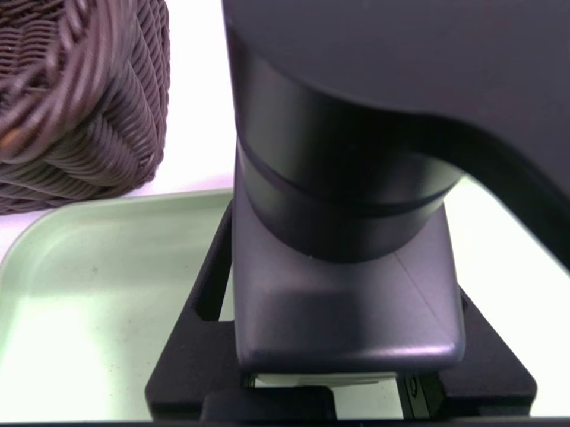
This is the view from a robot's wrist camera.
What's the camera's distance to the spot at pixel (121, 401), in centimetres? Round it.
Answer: 15
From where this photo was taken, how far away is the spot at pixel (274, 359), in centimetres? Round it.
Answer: 7
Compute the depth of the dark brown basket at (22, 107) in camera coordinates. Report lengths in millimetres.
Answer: 92
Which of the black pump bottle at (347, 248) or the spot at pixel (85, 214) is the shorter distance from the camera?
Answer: black pump bottle at (347, 248)
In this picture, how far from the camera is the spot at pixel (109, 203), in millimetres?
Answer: 182
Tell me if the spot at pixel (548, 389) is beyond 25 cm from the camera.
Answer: no
